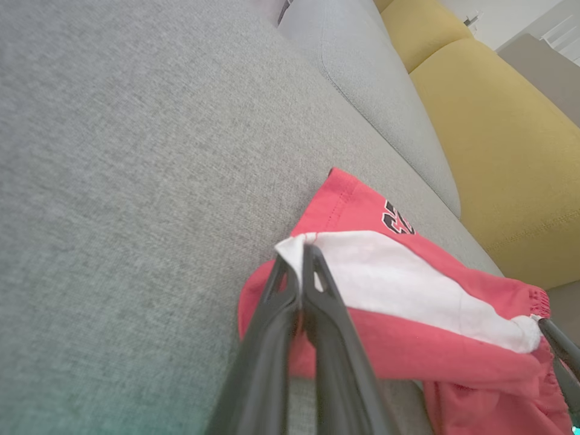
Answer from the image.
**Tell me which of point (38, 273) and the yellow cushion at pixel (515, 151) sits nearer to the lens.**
point (38, 273)

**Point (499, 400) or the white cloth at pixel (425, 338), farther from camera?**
point (499, 400)

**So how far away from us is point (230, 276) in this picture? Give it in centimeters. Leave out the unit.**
11.5

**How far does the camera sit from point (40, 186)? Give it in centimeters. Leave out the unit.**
8.6

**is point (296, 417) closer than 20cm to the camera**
yes

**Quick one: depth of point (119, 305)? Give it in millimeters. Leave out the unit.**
87

